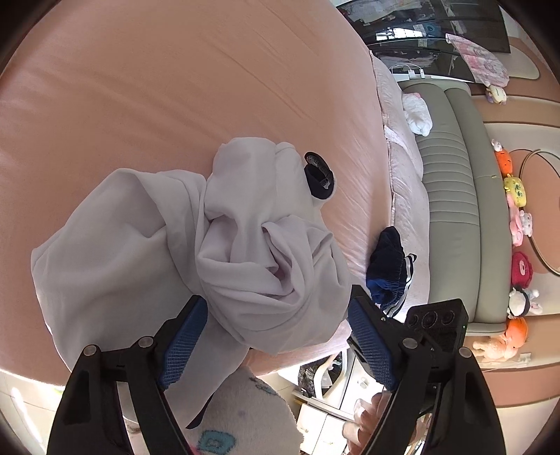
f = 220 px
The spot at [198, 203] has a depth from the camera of 12.9 centimetres.
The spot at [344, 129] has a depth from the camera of 39.8 centimetres.
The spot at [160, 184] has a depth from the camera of 10.7 centimetres.
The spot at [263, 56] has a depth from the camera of 23.3 centimetres.
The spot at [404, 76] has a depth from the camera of 101.0 centimetres.
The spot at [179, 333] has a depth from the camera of 8.1 centimetres.
